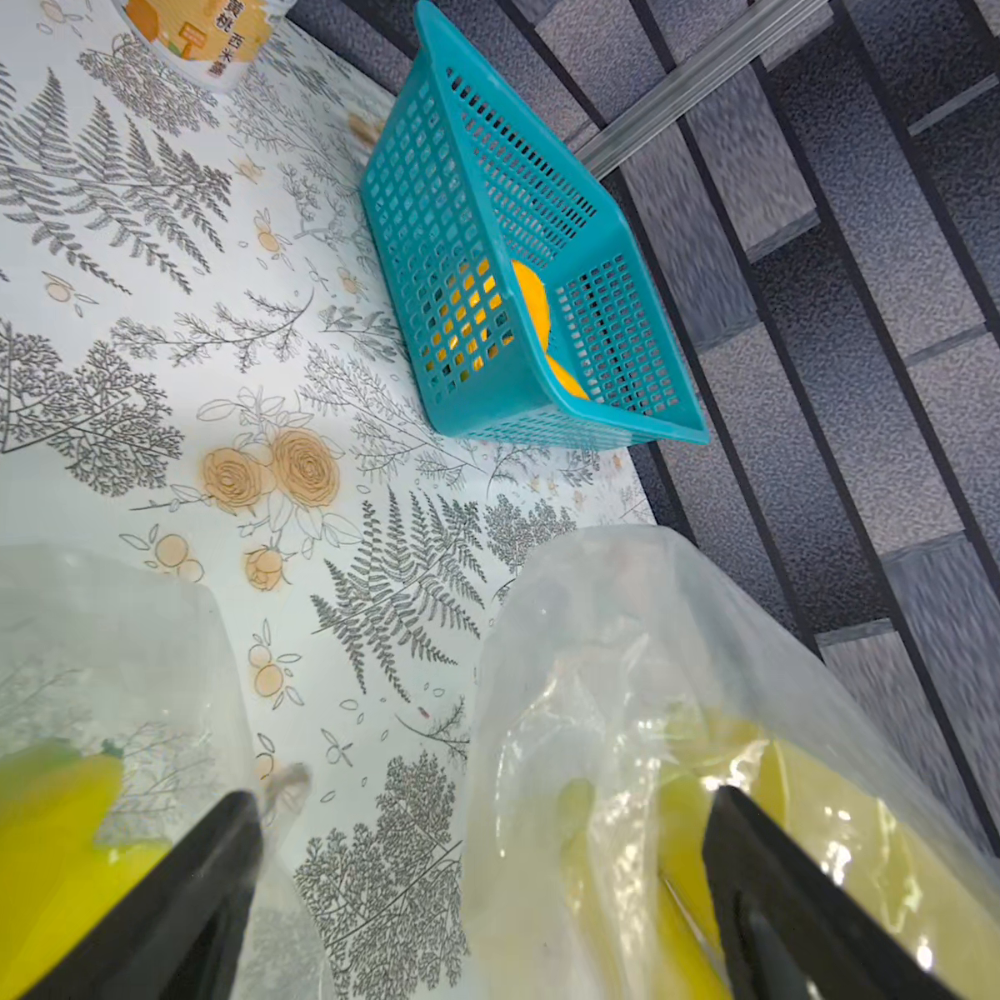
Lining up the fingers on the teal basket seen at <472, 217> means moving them 0 centimeters left and 8 centimeters up.
